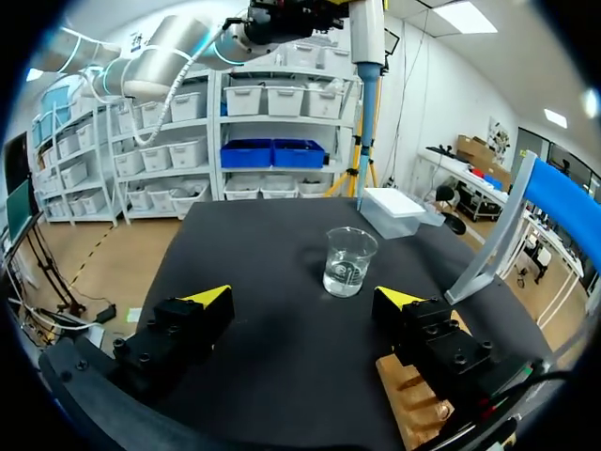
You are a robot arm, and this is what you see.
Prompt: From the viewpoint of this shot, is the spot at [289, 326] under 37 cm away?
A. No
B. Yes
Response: B.

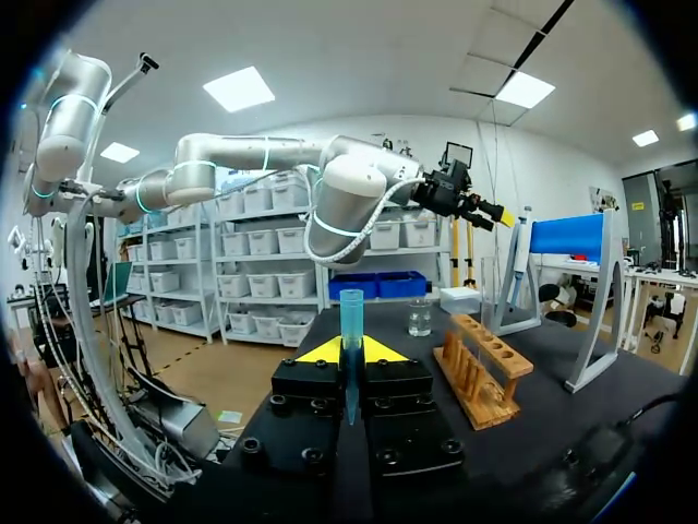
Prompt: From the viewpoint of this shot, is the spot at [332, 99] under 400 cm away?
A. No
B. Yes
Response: B.

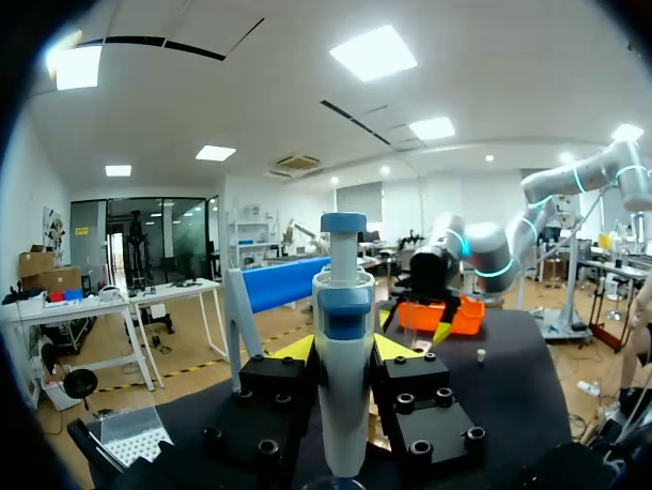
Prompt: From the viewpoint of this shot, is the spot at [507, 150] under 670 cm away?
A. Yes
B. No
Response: A.

